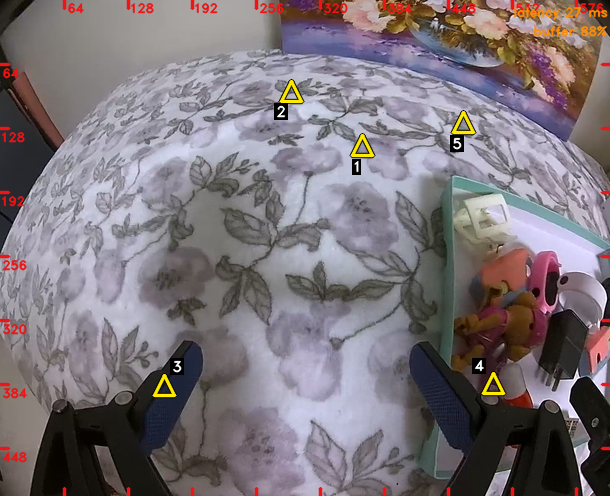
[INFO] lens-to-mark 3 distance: 6.9 cm
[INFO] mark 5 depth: 26.2 cm
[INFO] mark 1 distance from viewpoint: 24.8 cm
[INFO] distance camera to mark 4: 12.8 cm
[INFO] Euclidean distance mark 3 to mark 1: 25.9 cm
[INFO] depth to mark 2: 31.1 cm
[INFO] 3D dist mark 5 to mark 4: 30.1 cm
